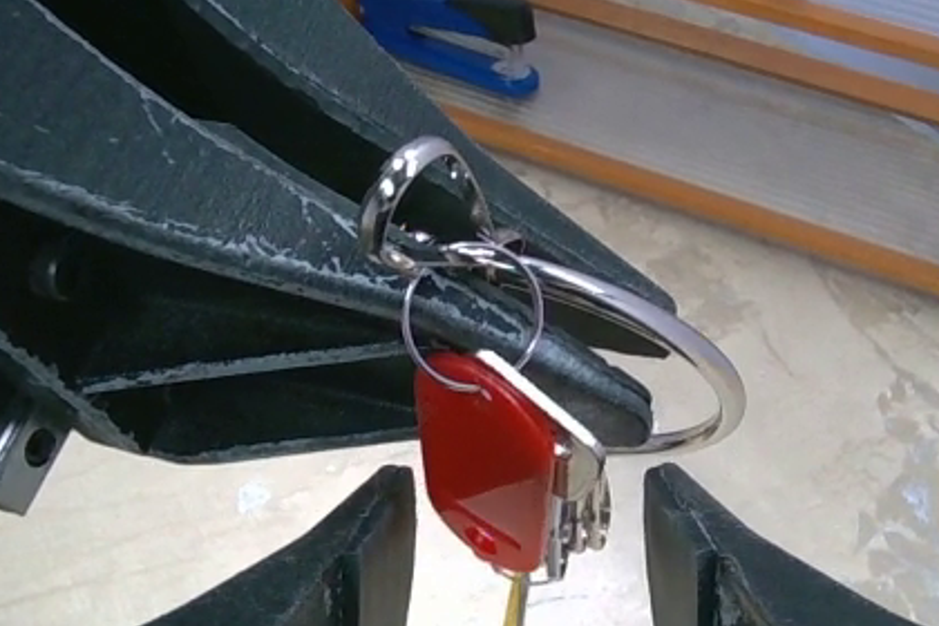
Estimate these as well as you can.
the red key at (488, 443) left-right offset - Left by 0.005 meters
